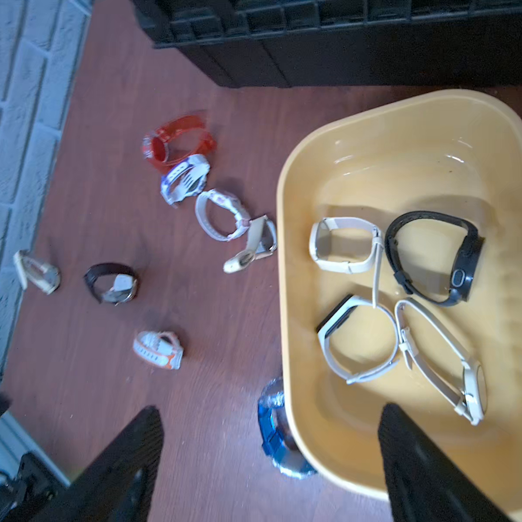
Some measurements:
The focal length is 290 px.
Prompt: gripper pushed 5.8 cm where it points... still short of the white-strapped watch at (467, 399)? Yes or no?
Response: Yes

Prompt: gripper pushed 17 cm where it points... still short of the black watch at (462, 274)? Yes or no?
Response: No

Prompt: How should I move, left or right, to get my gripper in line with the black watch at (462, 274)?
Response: Right for the black watch at (462, 274).

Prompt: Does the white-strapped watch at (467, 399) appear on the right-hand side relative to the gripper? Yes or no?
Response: Yes

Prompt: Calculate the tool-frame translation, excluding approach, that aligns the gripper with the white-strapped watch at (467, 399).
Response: Move the gripper 13.9 cm to the right and 9.3 cm down.

